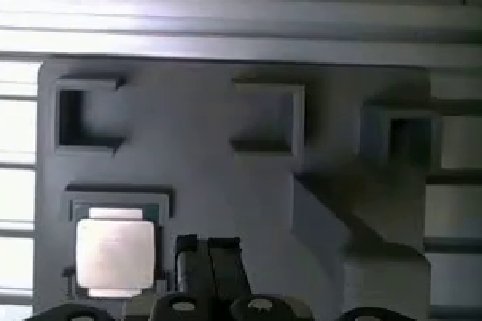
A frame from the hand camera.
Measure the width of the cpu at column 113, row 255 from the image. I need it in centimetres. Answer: about 4.4 centimetres
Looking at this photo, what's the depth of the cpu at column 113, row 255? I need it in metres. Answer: about 0.337 metres
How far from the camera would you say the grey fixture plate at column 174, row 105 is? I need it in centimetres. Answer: about 34.9 centimetres
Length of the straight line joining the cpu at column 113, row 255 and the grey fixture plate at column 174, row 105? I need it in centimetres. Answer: about 8.7 centimetres
